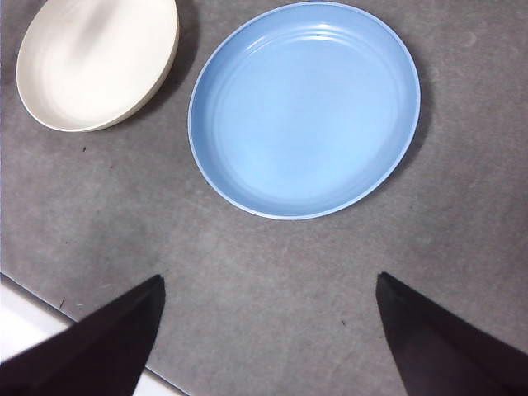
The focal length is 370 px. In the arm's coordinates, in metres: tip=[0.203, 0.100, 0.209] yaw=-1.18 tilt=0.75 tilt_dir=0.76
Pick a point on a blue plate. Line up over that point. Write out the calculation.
Blue plate: pixel (304, 106)
Where the gripper would land: (344, 306)
Gap right in the picture ≈ -0.027 m
Gap up in the picture ≈ 0.174 m
Picture right, in the arm's axes = (cos(yaw), sin(yaw)) = (cos(-1.18), sin(-1.18)) = (0.381, -0.925)
Picture up, in the arm's axes = (-sin(yaw), cos(yaw)) = (0.925, 0.381)
Move = gap right * picture right + gap up * picture up = -0.027 * (0.381, -0.925) + 0.174 * (0.925, 0.381) = (0.151, 0.091) m
Target = tip + move = (0.203, 0.100) + (0.151, 0.091) = (0.354, 0.191) m
Length of the move = sqrt(0.151^2 + 0.091^2) = 0.176 m
Lined up before the move (within 0.02 m)? 0.176 >= 0.02, so no
